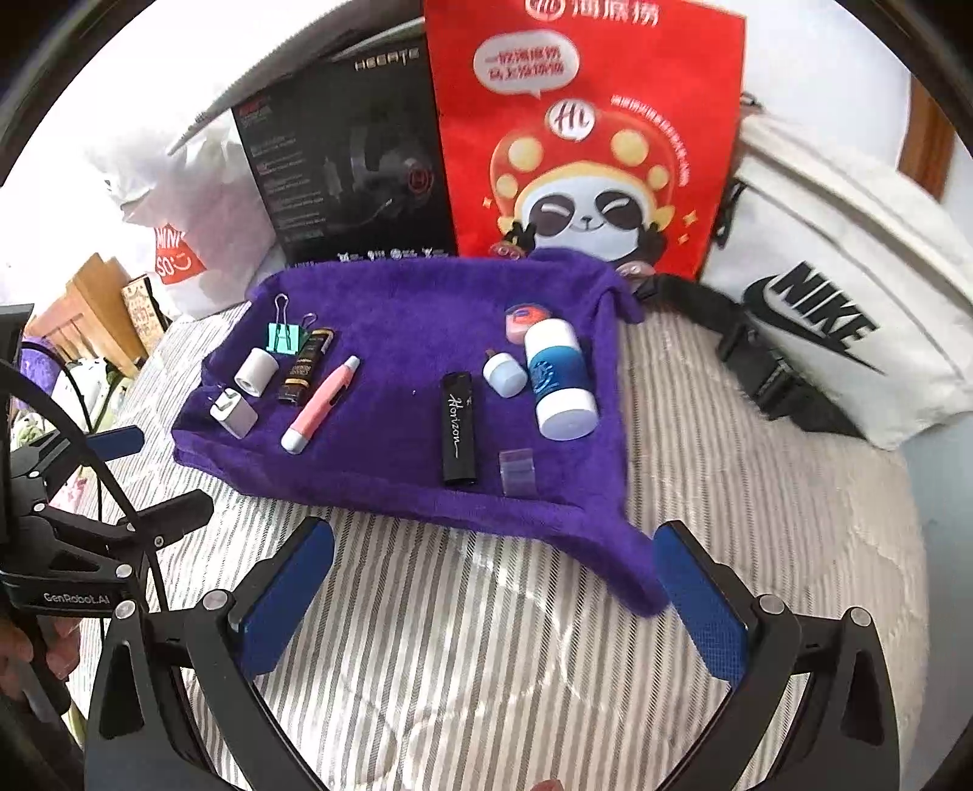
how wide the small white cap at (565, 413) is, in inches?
About 1.4 in, judging by the image.
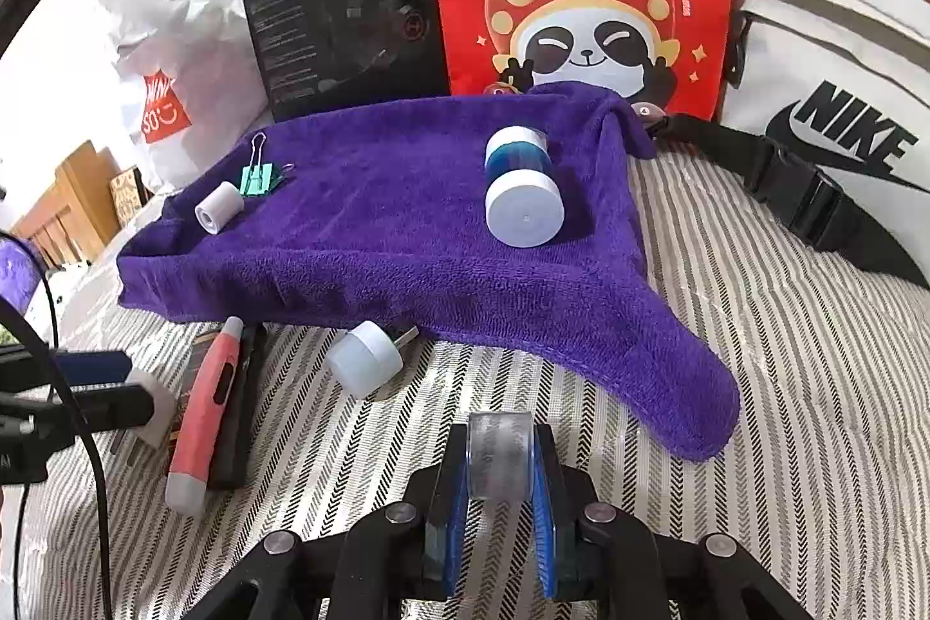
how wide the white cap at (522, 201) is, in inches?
About 1.4 in, judging by the image.
